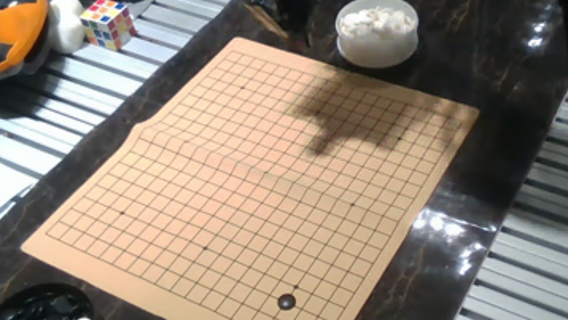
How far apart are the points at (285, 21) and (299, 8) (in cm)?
2.9
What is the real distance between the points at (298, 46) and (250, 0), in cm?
9.7
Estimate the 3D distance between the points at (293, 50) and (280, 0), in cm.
7.1
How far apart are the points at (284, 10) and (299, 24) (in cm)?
4.3
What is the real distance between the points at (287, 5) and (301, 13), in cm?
3.7
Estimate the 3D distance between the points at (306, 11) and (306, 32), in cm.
2.7
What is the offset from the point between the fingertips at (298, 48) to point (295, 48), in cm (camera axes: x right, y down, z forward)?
-0.2, 0.3, -1.8
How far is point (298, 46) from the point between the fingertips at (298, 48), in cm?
2.0
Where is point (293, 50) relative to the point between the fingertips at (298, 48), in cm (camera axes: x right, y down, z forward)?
-0.4, 0.6, -2.0
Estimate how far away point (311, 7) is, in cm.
93.7
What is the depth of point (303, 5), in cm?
92.2
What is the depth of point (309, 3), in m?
0.94
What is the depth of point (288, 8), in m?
0.89
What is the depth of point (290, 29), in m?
0.92
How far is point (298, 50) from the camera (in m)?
0.94
